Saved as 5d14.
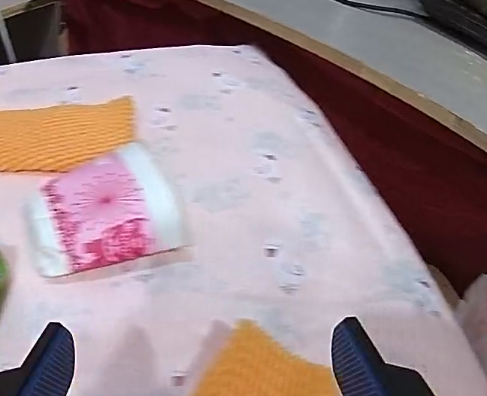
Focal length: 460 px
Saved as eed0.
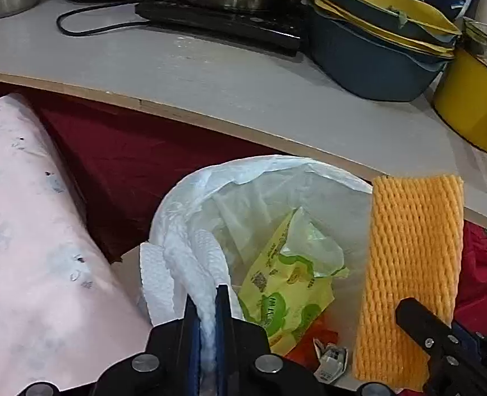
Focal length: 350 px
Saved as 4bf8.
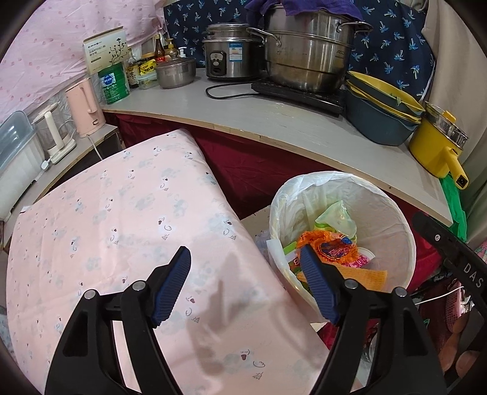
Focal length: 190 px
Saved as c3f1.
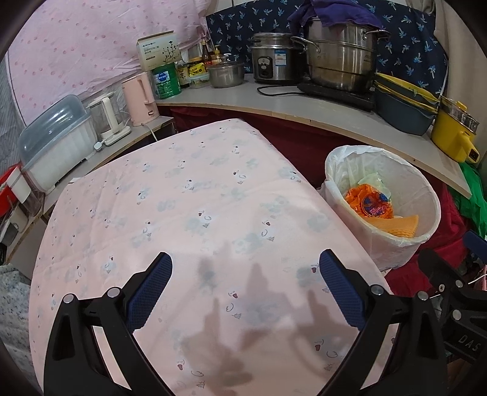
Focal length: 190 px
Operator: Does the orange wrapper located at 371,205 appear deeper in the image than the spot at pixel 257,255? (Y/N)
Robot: Y
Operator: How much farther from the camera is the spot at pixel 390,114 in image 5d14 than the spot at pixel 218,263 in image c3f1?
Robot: 315mm
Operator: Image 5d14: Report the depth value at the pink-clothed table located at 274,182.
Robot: 341mm
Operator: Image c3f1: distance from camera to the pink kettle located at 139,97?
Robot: 663mm
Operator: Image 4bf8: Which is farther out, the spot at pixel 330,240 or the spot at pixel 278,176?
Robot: the spot at pixel 278,176
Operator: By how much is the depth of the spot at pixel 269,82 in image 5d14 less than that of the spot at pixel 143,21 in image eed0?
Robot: 82mm
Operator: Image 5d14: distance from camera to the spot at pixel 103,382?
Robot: 216mm
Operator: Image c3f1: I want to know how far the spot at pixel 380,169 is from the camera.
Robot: 354mm
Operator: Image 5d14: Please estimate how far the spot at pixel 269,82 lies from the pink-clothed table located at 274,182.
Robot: 141mm
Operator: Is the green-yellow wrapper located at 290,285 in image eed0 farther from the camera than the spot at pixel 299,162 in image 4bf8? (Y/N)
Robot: N
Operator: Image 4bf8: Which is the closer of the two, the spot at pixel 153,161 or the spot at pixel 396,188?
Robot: the spot at pixel 396,188
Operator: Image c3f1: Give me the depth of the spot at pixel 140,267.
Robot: 221mm
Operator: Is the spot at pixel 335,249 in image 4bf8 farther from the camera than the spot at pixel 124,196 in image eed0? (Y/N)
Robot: N
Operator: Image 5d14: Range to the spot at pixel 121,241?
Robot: 254mm
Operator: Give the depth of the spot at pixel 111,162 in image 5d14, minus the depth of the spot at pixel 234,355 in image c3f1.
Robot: 144mm
